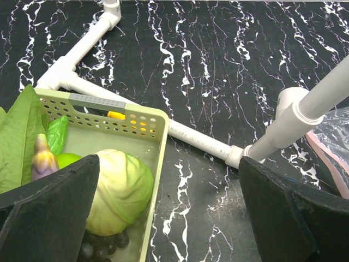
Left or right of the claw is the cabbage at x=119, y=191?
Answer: Left.
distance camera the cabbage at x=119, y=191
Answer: About 23.4 cm.
